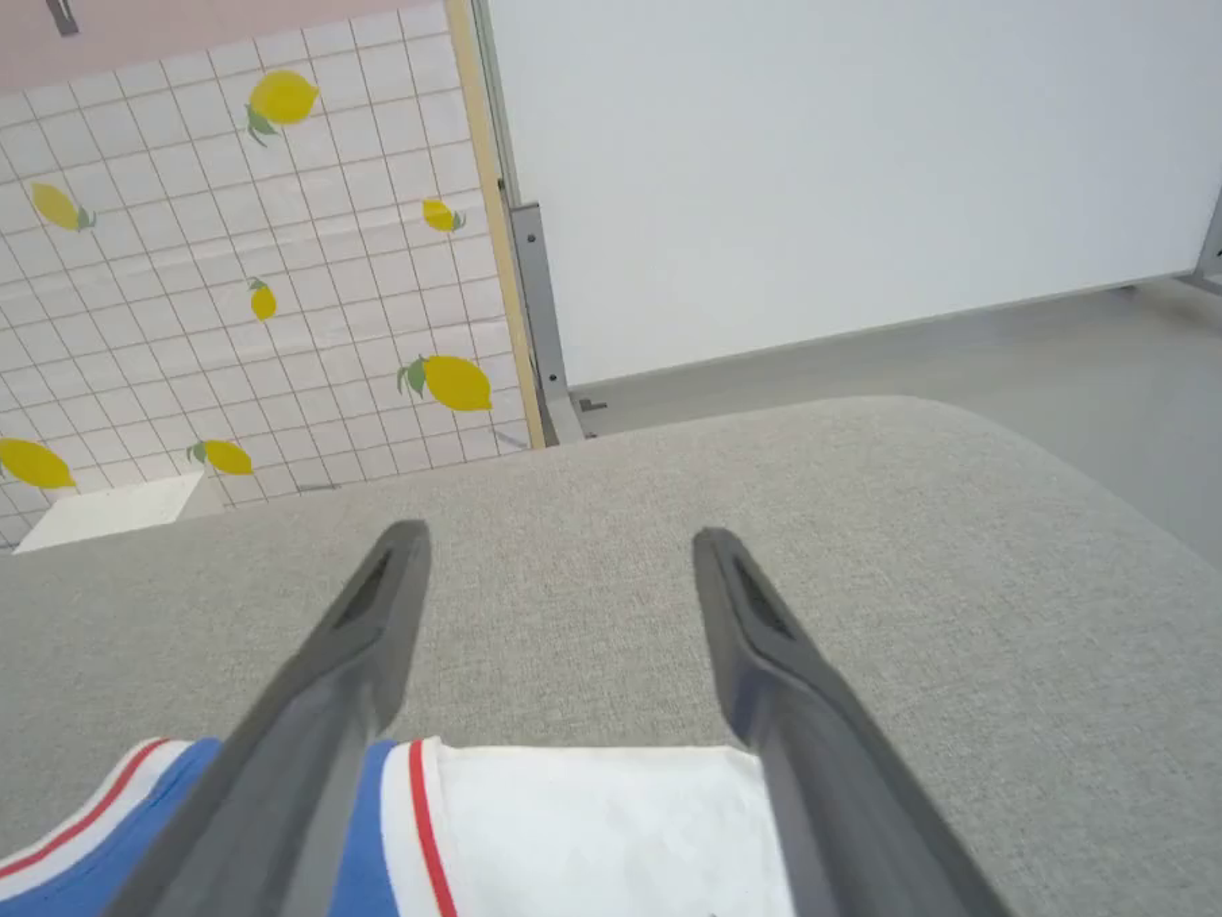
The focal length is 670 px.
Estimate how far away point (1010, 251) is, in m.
1.07
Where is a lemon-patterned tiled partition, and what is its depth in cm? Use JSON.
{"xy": [12, 311], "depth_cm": 78.9}
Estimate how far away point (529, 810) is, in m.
0.22
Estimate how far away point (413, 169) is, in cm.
75.3
